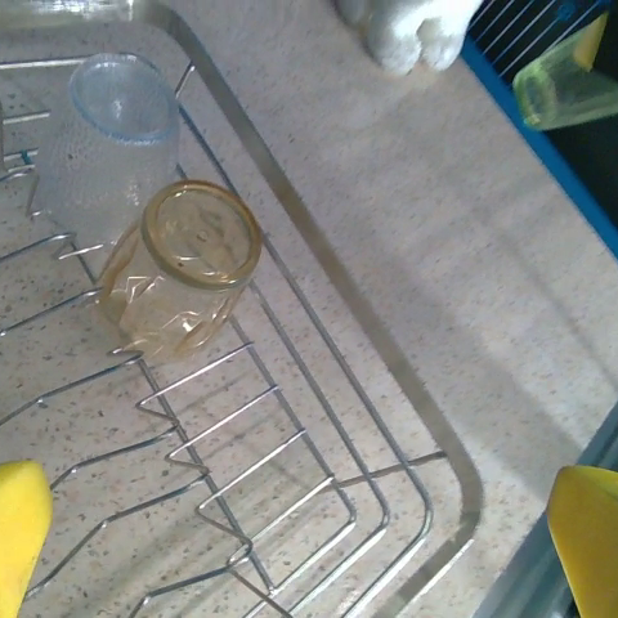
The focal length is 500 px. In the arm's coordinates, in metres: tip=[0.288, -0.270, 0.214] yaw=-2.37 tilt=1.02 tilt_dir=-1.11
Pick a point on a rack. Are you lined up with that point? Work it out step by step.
Rack: pixel (179, 514)
Where the gripper would land if it went straight down: (124, 536)
Error right in the picture ~ 0.028 m
Error up in the picture ~ 0.012 m
Picture right, in the arm's axes = (cos(yaw), sin(yaw)) = (cos(-2.37), sin(-2.37)) = (-0.717, -0.697)
Picture up, in the arm's axes = (-sin(yaw), cos(yaw)) = (0.697, -0.717)
Move = error right * picture right + error up * picture up = 0.028 * (-0.717, -0.697) + 0.012 * (0.697, -0.717) = (-0.012, -0.028) m
Goal = tip + move = (0.288, -0.270) + (-0.012, -0.028) = (0.276, -0.298) m
Length of the move = sqrt((-0.012)**2 + (-0.028)**2) = 0.030 m
Lined up (within 0.02 m)? 0.030 >= 0.02, so no
